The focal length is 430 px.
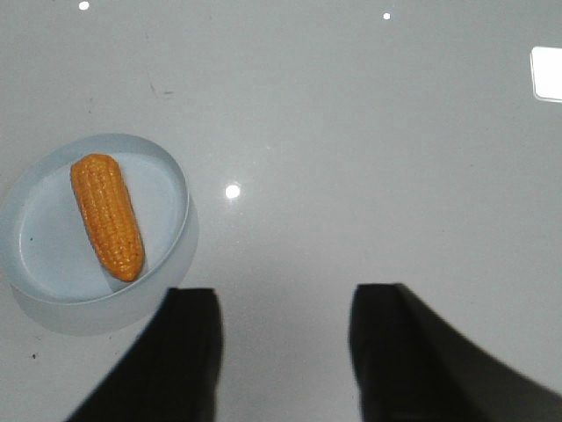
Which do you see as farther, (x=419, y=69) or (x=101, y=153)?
(x=419, y=69)

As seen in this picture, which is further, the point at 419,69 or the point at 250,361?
the point at 419,69

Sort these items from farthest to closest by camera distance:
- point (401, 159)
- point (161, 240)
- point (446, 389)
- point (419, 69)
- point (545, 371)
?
point (419, 69)
point (401, 159)
point (161, 240)
point (545, 371)
point (446, 389)

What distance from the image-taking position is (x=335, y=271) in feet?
1.305

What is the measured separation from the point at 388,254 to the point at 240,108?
23.5 cm

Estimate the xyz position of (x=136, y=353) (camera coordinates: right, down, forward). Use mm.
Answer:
(-29, 31, 90)

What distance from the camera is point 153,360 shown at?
87 millimetres

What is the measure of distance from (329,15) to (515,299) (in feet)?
1.331

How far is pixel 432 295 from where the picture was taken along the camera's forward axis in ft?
1.257

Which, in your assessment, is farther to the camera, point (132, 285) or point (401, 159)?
point (401, 159)

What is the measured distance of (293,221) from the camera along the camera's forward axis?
0.424 meters

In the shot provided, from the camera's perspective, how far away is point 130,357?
89 millimetres

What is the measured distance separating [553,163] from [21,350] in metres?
0.535

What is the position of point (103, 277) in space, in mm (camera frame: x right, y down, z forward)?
(-162, 71, 404)

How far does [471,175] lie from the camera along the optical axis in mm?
442

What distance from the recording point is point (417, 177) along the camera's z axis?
44.3 centimetres

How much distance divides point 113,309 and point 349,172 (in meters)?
0.262

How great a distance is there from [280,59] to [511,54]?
27.8 cm

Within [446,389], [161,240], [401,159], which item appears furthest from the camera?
[401,159]

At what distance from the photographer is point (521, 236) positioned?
40.8 cm

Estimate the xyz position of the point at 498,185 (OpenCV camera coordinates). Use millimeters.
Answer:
(220, -16, 435)

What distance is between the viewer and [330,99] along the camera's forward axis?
501 mm

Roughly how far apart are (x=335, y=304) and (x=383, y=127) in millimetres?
206
